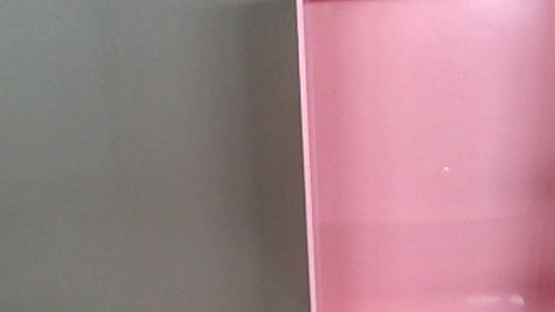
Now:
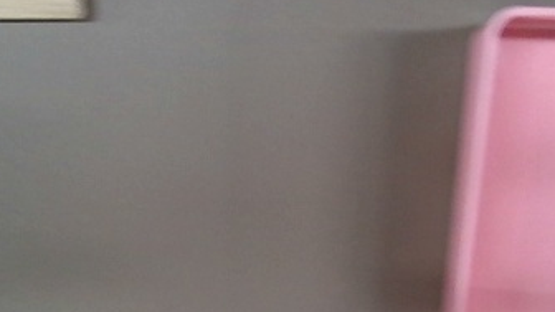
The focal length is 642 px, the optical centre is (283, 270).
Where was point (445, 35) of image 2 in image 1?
[282, 2]
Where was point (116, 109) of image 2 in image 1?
[2, 91]
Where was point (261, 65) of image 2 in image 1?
[127, 40]
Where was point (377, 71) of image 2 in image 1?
[228, 38]
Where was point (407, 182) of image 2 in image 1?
[268, 134]
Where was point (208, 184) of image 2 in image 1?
[93, 152]
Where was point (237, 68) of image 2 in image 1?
[106, 45]
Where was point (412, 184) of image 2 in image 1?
[272, 135]
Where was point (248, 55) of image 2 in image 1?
[114, 32]
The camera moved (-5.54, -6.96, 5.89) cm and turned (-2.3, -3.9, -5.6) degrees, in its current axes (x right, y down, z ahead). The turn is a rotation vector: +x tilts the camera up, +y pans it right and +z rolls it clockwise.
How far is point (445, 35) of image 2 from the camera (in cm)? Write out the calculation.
Same point in image 1: (282, 2)
Lens distortion: small
Without the rotation = (282, 2) rotated by (2.3, 3.9, 5.6) degrees = (354, -26)
Parallax in x = 354 - 445 = -91 px
Pixels from centre = 354 - 283 = 71 px
Depth = (focal length · move right - pixels from centre · move ahead) / parallax = (642 · (-5.54) - 71 · 5.89) / (-91) = (-3556.68 - 418.19) / (-91) = -3974.87 / (-91) = 43.7 cm
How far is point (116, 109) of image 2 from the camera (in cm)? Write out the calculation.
Same point in image 1: (2, 91)
Lens distortion: small
Without the rotation = (2, 91) rotated by (2.3, 3.9, 5.6) degrees = (69, 44)
Parallax in y = 44 - 109 = -65 px
Pixels from centre = 44 - 270 = -226 px
Depth = (focal length · move down - pixels from centre · move ahead) / parallax = (642 · (-6.96) - (-226) · 5.89) / (-65) = (-4468.32 - (-1331.14)) / (-65) = -3137.18 / (-65) = 48.3 cm
